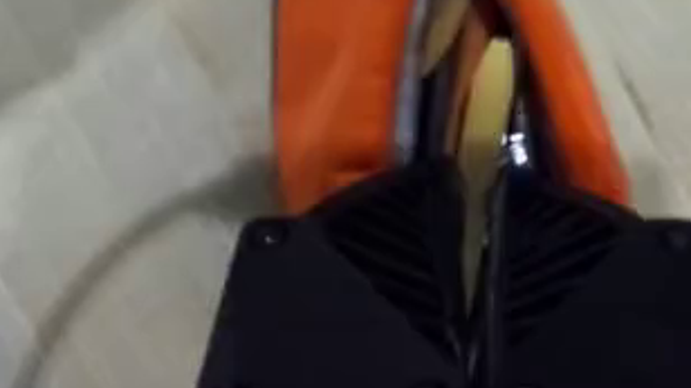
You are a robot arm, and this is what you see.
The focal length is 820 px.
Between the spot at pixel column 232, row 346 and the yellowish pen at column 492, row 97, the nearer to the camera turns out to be the spot at pixel column 232, row 346.
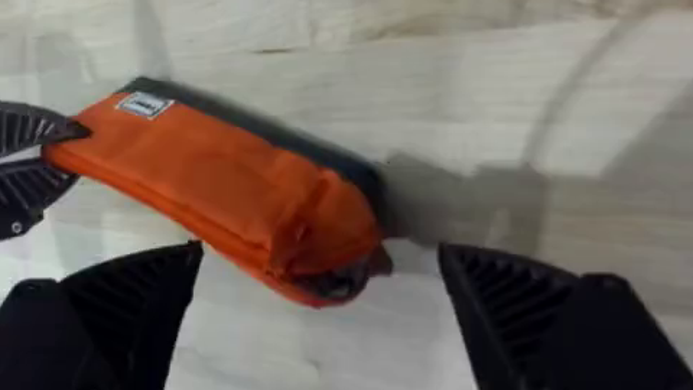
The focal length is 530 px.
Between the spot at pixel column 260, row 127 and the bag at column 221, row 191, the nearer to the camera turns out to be the bag at column 221, row 191.
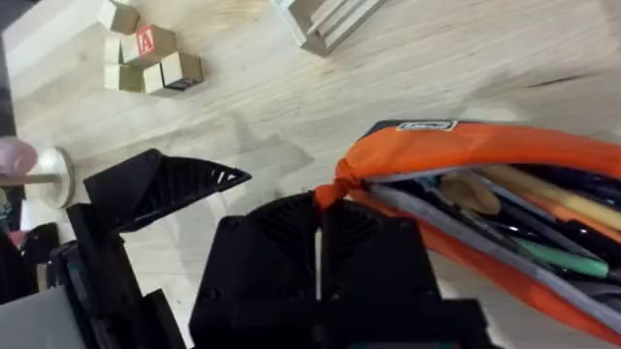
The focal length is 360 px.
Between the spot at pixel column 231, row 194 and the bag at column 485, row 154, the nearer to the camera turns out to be the bag at column 485, row 154.
